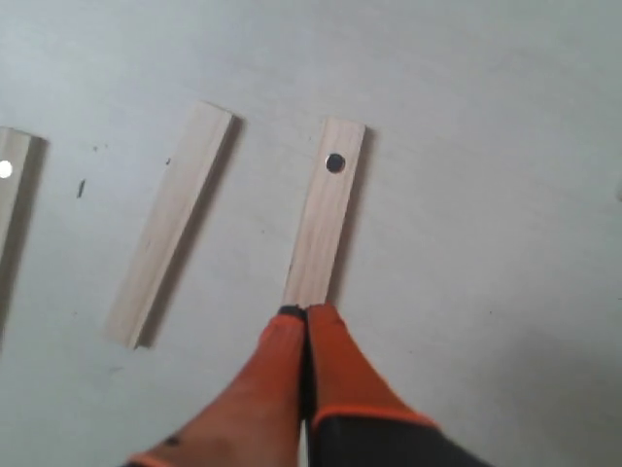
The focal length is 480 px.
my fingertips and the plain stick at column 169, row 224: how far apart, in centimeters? The distance from the fingertips to the plain stick at column 169, row 224 is 9.8 centimetres.
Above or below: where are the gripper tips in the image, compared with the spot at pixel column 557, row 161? The gripper tips appear below the spot at pixel column 557, row 161 in the image.
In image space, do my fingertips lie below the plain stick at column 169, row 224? Yes.
